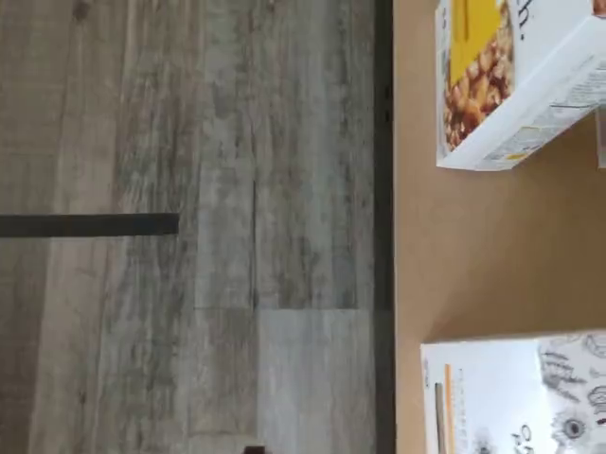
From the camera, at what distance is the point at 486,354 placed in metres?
0.281

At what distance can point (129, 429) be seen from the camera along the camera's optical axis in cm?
44.6

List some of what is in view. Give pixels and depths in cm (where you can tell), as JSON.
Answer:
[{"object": "grey plank floor", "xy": [188, 236], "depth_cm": 48.1}, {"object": "yellow band", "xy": [472, 34]}, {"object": "tan board", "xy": [473, 247], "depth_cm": 42.5}]

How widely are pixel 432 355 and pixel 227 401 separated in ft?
0.573

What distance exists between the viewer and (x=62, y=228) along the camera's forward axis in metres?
0.475

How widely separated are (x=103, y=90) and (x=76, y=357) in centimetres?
22.9

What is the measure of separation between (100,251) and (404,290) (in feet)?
0.821

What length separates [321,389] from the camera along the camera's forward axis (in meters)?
0.466

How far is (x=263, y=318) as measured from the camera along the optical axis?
18.64 inches

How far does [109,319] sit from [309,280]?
16.5 cm

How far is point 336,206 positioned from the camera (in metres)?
0.499

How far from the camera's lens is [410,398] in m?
0.400

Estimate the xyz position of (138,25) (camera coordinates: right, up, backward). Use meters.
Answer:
(-0.155, 0.191, -0.518)

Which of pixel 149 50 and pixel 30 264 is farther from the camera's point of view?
pixel 149 50

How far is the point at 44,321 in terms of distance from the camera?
45.8 centimetres

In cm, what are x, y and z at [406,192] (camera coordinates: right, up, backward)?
(7.2, 3.4, -43.0)

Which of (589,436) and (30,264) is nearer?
(589,436)

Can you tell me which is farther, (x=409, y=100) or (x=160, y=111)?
(x=160, y=111)
